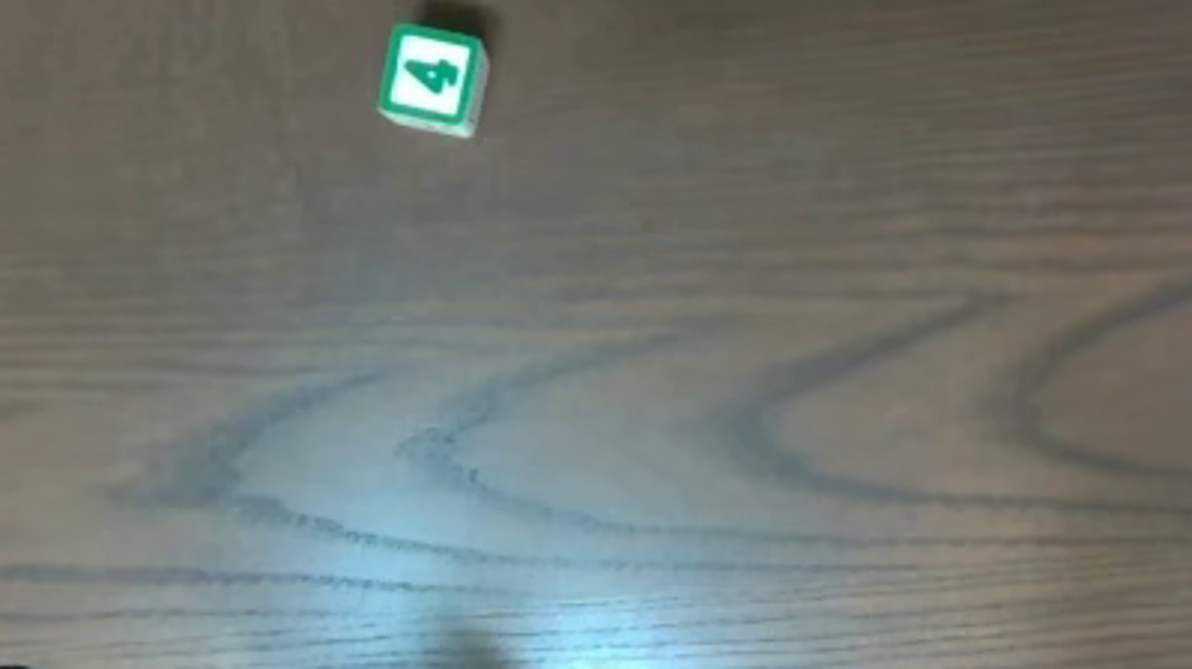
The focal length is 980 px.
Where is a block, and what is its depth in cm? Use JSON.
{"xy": [437, 61], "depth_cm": 31.7}
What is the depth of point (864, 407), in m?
0.349
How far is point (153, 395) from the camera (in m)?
0.371
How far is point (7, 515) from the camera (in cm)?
38.2
